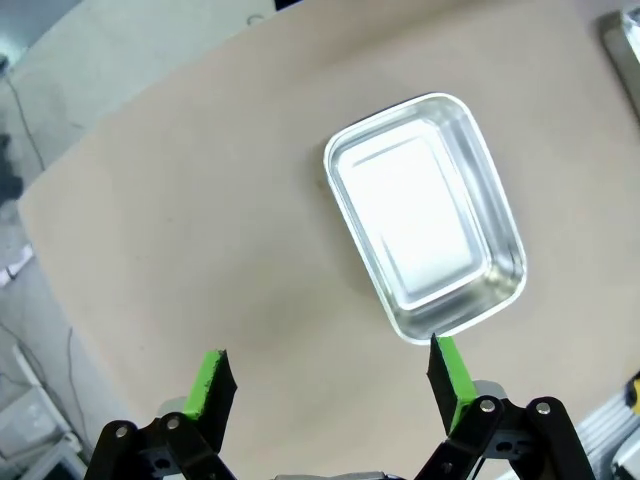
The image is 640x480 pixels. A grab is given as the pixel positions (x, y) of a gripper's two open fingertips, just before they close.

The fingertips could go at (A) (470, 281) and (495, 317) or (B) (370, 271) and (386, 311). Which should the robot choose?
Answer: A

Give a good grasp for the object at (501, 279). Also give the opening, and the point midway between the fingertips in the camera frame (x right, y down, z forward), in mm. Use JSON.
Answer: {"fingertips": [[327, 242], [383, 238]], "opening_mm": 48, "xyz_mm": [30, -4, 307]}

